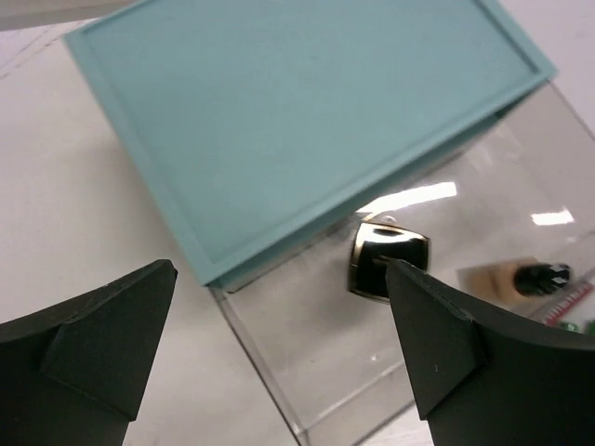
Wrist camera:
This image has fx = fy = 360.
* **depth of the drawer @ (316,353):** 39cm
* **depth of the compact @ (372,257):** 31cm
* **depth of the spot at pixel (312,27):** 29cm
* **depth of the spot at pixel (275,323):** 40cm
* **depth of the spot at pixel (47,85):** 45cm
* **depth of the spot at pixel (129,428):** 11cm
